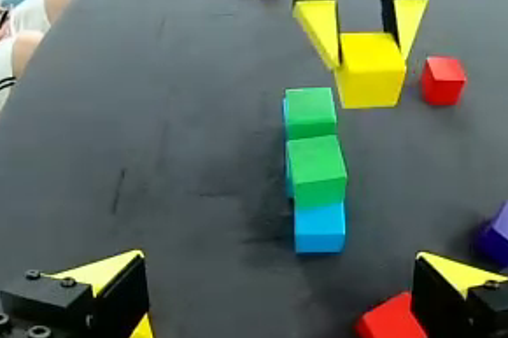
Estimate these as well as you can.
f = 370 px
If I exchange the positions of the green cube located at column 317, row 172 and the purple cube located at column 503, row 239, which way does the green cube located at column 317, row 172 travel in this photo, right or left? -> Right
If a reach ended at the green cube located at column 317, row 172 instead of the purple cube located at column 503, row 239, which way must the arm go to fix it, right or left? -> Right
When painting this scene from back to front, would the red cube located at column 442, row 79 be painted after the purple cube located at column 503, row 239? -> No
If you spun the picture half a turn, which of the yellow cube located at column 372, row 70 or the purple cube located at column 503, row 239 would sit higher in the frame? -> The purple cube
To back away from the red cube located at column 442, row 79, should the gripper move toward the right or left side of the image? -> Left
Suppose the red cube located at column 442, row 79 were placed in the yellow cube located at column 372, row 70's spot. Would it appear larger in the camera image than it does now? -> Yes
